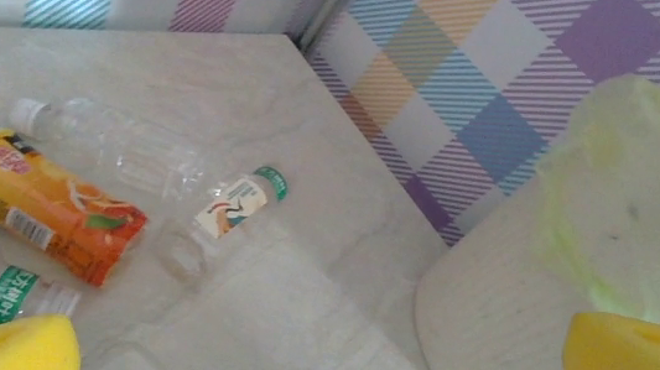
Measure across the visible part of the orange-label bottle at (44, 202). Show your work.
Actual size ≈ 5.2 cm
Opposite edges: (23, 236), (65, 170)
Apparent size = sqrt((65 - 23)^2 + (236 - 170)^2) = 78 px
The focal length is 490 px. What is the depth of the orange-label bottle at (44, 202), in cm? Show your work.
Depth = focal length * actual size / apparent size = 490 * 5.2 / 78 = 32.7 cm
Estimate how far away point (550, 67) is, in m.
0.589
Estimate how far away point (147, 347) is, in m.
0.360
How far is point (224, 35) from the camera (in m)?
0.683
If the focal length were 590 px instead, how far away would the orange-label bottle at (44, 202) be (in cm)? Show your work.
Depth = focal length * actual size / apparent size = 590 * 5.2 / 78 = 39.3 cm
